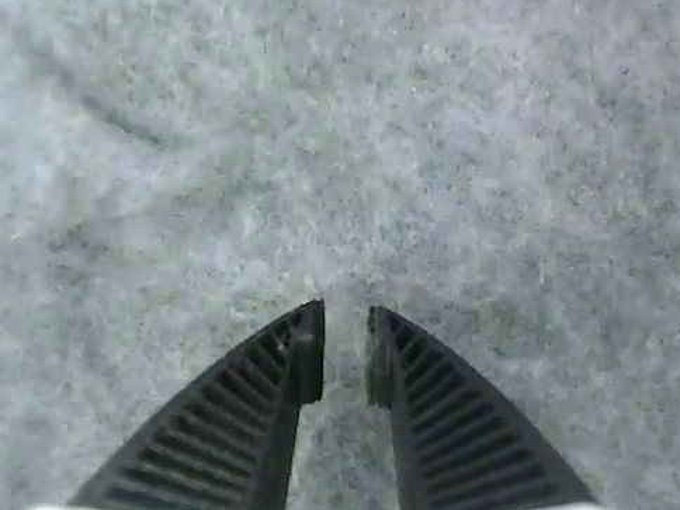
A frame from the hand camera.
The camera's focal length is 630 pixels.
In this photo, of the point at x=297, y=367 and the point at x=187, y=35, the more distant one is the point at x=187, y=35.
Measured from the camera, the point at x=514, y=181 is 15 centimeters away.
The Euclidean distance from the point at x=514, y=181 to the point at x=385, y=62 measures 4 centimeters.
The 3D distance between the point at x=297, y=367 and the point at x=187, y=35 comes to 8 centimeters.
